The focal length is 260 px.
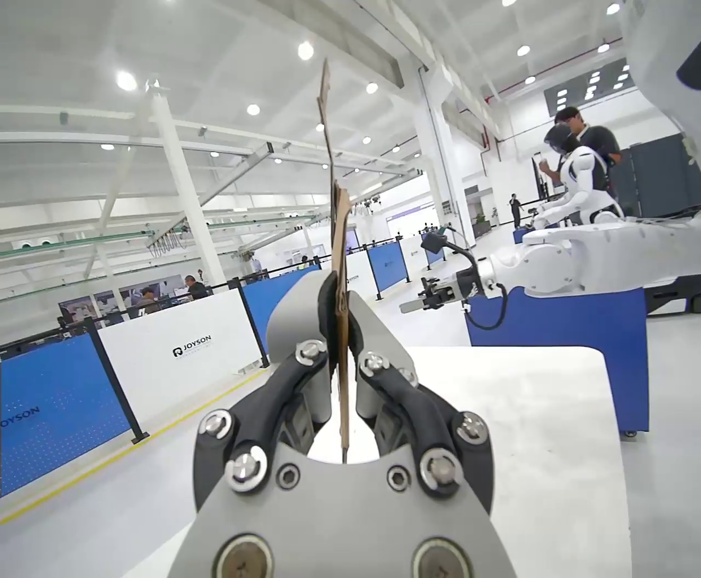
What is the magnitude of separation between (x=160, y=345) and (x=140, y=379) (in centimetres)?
33.3

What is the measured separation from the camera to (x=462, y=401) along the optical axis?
22.50 inches

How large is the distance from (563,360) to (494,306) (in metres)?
0.547

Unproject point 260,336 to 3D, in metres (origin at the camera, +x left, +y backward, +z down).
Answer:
(0.998, -3.231, 0.505)

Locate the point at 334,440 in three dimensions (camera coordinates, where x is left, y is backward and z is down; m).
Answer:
(0.015, -0.570, 0.318)

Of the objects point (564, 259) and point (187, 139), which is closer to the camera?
point (564, 259)

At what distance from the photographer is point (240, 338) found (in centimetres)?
304.5

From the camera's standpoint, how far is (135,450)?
2.021 metres

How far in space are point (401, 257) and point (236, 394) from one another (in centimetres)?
428.1

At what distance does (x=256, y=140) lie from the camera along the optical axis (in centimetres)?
451.2

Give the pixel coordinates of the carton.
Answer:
(341, 246)

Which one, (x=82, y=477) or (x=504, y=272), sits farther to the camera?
(x=82, y=477)

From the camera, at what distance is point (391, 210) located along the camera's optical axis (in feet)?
22.809

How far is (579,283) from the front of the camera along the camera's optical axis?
391 mm

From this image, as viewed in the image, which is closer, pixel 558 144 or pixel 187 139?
pixel 558 144

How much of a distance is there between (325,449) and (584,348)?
0.655m

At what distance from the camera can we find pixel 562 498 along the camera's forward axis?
31.1 centimetres

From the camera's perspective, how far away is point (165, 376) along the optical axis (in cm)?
242.8
